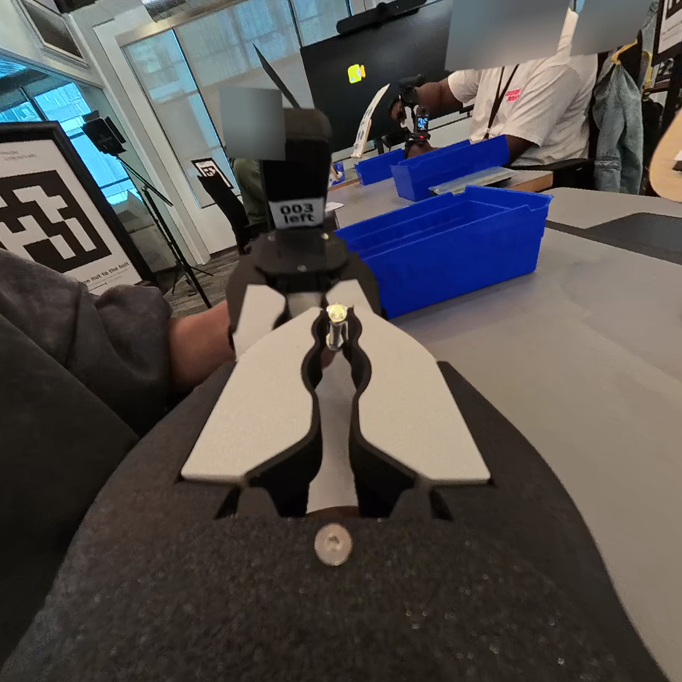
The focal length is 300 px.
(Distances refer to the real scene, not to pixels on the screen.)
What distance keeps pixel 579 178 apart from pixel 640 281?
3.449ft

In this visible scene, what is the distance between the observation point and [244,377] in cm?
8.8

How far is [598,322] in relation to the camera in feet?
1.068

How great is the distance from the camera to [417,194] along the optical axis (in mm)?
893

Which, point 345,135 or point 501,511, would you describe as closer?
point 501,511

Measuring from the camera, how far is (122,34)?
3483 mm

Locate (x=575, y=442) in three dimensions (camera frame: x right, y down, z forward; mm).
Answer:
(174, 75, 231)

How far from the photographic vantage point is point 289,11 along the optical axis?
3708 mm

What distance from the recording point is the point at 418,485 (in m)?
0.063

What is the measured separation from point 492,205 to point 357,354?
52.3 cm

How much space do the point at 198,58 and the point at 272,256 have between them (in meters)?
5.415

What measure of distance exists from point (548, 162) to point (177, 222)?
15.731 ft

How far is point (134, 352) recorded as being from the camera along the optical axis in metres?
0.366

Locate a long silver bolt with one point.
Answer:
(335,334)

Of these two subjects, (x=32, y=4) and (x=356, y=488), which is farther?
(x=32, y=4)

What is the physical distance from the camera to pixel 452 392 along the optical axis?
8.5 cm

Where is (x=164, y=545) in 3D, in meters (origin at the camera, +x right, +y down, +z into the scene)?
(-0.030, 0.035, 0.053)

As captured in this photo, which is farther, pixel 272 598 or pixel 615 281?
pixel 615 281
